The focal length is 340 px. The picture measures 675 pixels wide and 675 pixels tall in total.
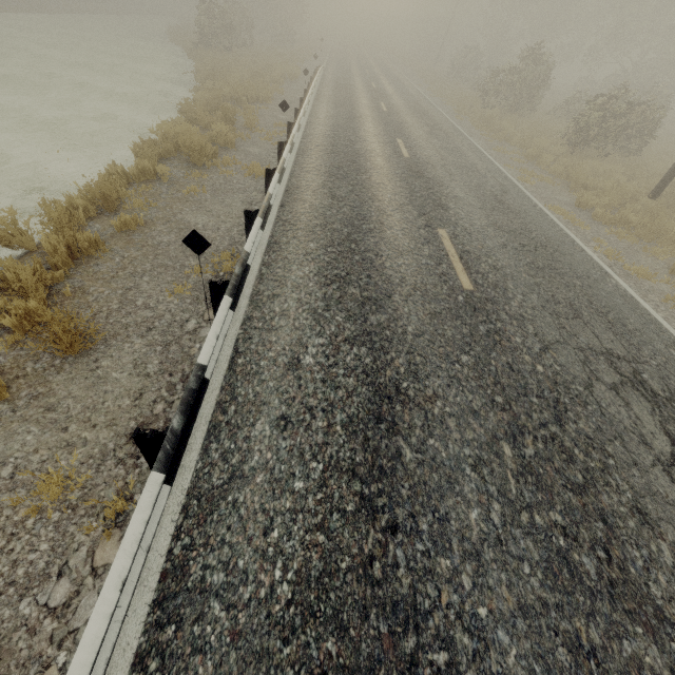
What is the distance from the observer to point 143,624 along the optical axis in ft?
7.62

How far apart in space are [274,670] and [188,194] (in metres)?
8.21

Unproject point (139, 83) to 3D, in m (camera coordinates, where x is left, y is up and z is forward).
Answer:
(9.98, 12.80, 17.03)

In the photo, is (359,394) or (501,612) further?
(359,394)

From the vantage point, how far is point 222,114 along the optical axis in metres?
12.1

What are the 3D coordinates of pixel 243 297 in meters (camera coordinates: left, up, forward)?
(1.40, 0.59, 5.00)

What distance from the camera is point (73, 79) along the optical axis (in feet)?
53.3

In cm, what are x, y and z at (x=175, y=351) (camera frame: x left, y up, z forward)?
(206, -18, 430)

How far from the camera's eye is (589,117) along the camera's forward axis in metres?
14.3

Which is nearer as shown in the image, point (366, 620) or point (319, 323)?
point (366, 620)

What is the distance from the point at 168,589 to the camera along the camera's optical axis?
2.47 metres

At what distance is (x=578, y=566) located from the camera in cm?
282

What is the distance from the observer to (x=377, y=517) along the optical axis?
294 centimetres

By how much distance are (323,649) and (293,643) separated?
20 centimetres

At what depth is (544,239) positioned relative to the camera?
781cm

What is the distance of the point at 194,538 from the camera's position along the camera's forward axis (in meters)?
2.72

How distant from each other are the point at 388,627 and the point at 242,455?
180cm

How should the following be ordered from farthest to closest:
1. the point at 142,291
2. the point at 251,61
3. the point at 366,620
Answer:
the point at 251,61 → the point at 142,291 → the point at 366,620

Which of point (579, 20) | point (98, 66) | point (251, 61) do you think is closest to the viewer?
point (98, 66)

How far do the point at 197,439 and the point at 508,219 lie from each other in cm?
849

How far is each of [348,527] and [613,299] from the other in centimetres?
654

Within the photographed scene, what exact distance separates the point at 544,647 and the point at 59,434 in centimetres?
454

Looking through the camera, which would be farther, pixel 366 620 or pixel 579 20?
pixel 579 20
